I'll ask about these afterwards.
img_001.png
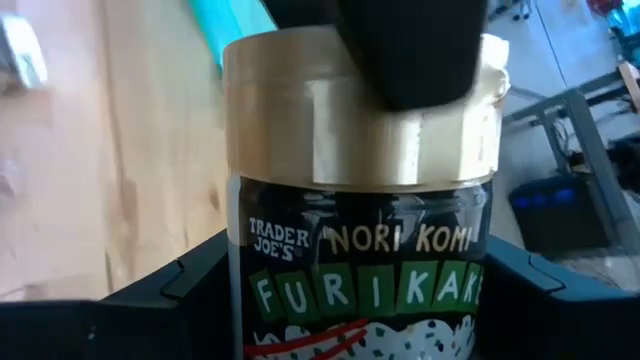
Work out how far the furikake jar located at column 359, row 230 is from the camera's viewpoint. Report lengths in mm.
56 millimetres.
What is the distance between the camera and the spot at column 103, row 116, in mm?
256 millimetres.
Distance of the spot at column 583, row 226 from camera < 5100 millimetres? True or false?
True.
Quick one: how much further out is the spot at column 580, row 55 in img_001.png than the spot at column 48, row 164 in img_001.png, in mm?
3158 millimetres.
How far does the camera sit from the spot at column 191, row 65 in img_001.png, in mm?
313 millimetres.
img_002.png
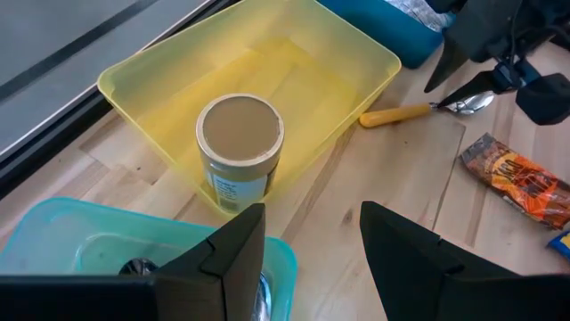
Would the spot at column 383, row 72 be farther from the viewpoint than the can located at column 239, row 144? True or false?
True.
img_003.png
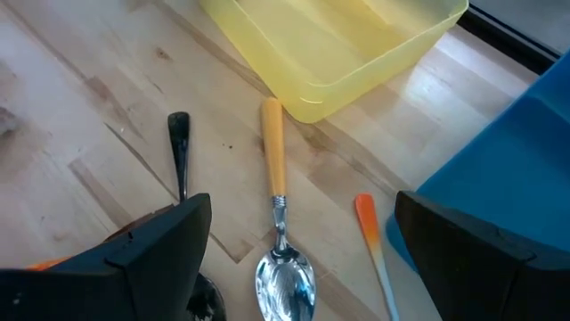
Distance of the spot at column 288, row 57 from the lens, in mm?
298 millimetres.
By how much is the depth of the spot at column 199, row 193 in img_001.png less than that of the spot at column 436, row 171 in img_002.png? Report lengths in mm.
50 millimetres.
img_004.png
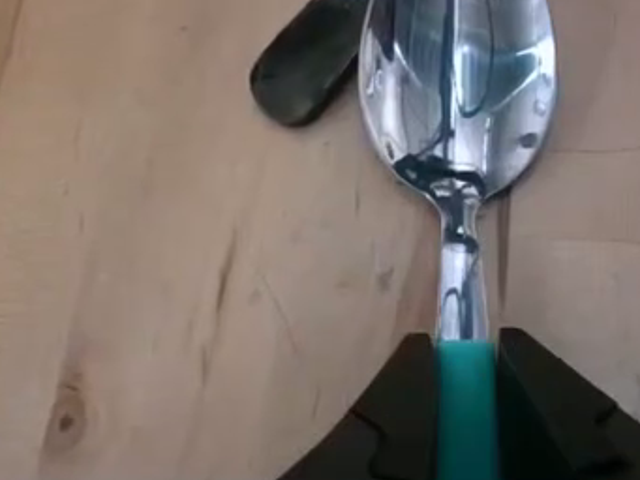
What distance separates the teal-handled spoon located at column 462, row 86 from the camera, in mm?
108 millimetres.
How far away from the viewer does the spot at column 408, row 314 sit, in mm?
112 millimetres.
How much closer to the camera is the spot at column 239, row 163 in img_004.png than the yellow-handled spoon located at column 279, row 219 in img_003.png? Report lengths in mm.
93 millimetres.
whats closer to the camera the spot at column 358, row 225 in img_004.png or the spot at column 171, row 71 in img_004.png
The spot at column 358, row 225 in img_004.png.
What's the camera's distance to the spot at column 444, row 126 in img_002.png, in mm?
368 millimetres.
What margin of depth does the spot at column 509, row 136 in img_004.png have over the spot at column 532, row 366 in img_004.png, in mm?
22 millimetres.
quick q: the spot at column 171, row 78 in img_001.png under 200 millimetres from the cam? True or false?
False.
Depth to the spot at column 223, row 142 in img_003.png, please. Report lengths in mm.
253 millimetres.
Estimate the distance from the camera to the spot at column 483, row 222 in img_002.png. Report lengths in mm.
311 millimetres.
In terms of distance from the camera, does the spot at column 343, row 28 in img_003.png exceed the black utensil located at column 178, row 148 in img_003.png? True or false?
True.
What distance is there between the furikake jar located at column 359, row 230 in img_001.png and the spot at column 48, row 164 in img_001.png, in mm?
262 millimetres.
